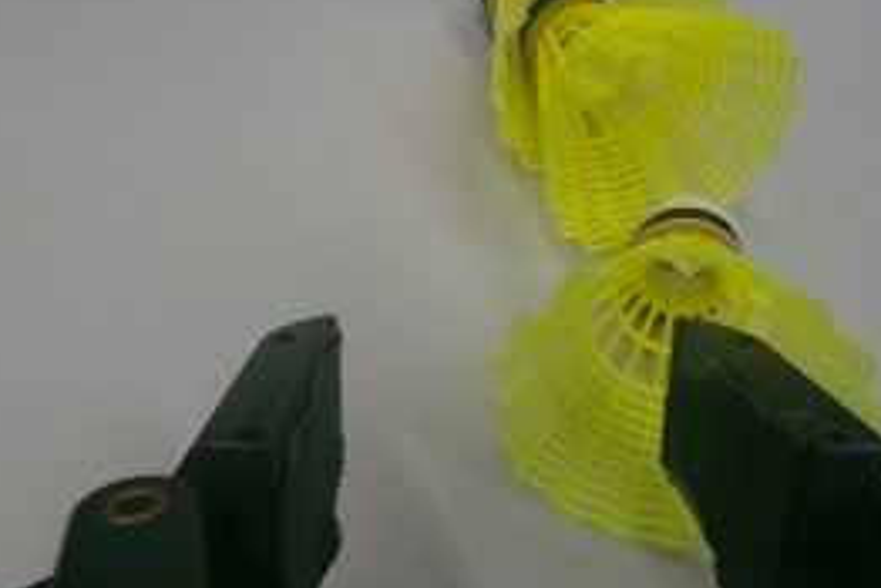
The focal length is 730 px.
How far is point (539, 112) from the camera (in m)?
0.194
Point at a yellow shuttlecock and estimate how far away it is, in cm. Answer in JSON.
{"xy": [643, 78], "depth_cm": 19.9}
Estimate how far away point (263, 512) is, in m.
0.070
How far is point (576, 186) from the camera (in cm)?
19.2
